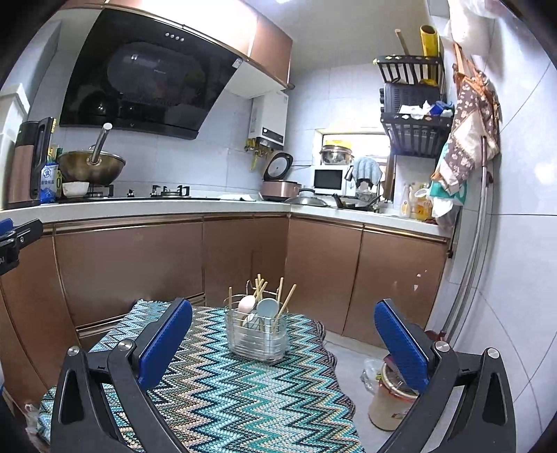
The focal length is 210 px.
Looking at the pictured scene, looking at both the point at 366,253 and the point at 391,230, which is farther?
the point at 366,253

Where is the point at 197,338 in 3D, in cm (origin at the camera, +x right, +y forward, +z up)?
(-22.6, 48.6, -26.3)

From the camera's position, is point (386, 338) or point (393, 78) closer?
point (386, 338)

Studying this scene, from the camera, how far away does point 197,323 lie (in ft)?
1.811

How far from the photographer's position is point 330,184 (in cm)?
163.9

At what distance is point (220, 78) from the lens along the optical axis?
2.997ft

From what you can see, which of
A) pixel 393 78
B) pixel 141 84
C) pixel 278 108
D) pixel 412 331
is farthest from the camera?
pixel 278 108

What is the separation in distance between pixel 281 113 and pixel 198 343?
1803 mm

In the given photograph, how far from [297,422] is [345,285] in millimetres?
895

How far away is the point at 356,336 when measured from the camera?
1.088 metres

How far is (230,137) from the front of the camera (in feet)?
4.784

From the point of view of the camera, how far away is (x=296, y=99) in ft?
5.764

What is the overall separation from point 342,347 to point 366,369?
9.87 inches

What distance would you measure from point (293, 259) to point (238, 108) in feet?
4.014

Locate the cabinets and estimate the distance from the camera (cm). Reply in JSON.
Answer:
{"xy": [129, 261], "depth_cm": 55.4}

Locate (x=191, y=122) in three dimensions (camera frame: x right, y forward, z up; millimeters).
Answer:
(-550, 1066, 684)

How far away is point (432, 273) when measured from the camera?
843 millimetres

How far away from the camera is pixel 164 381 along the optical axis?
0.316 m
